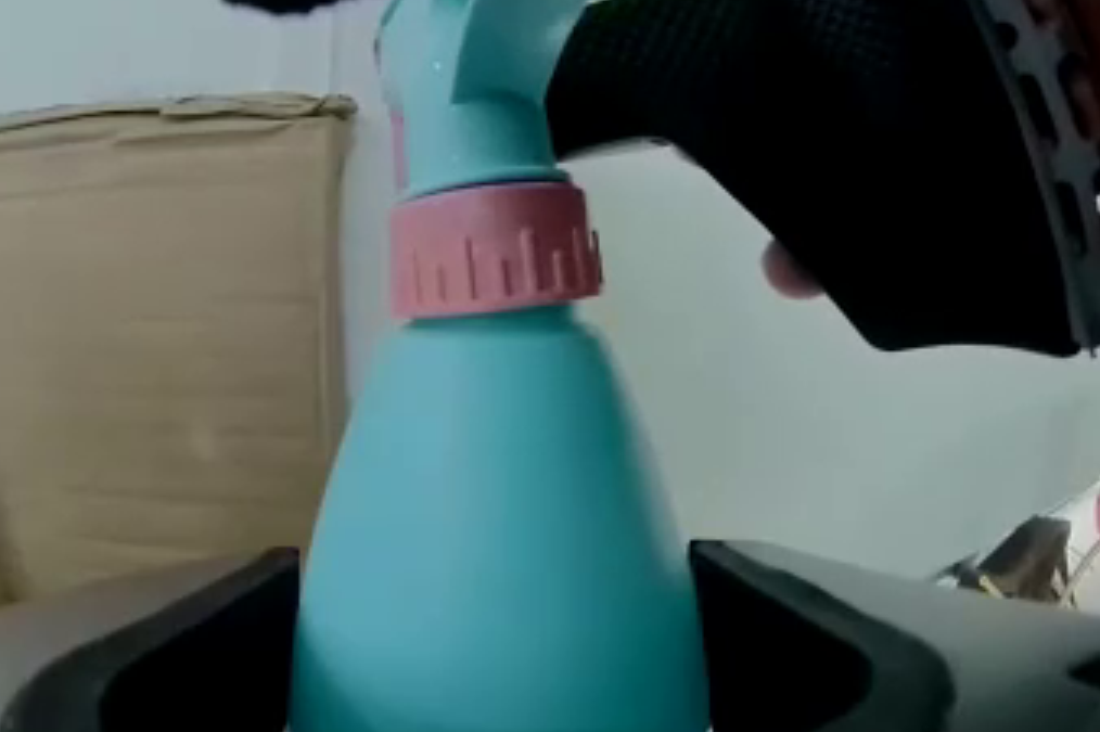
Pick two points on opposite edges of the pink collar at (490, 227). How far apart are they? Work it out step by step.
Physical size ~ 1.7 cm
Endpoints: (486, 183), (498, 310)
Size in pixels = sqrt((498 - 486)**2 + (310 - 183)**2) = 128 px
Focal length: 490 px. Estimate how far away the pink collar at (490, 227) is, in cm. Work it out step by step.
Depth = focal length * physical size / size in pixels = 490 * 1.7 / 128 = 6.5 cm
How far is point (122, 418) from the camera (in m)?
0.156
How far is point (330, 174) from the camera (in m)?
0.170
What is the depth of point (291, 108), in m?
0.158
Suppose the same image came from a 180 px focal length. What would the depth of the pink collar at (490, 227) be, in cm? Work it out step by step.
Depth = focal length * physical size / size in pixels = 180 * 1.7 / 128 = 2.4 cm
